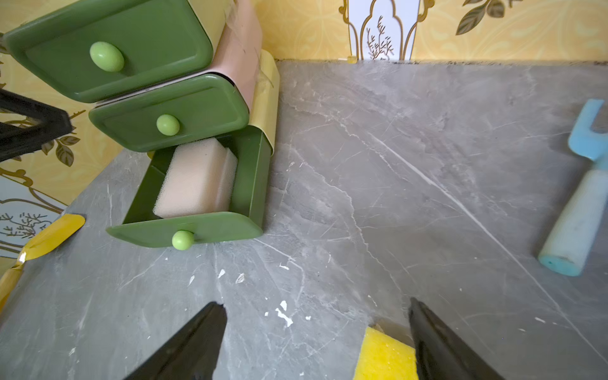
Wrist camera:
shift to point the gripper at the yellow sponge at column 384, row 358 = right by 0.062 m and down by 0.110 m
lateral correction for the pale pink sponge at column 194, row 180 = left
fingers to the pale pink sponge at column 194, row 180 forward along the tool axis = 0.201 m
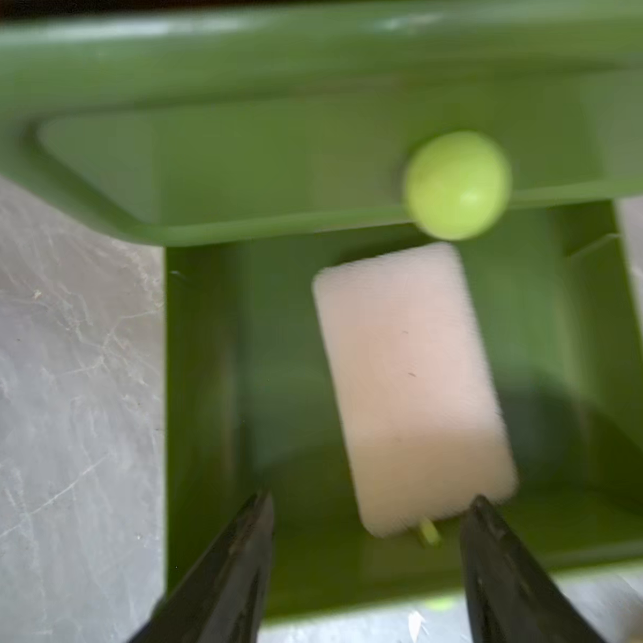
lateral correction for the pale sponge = right
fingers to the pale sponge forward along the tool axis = 0.069 m
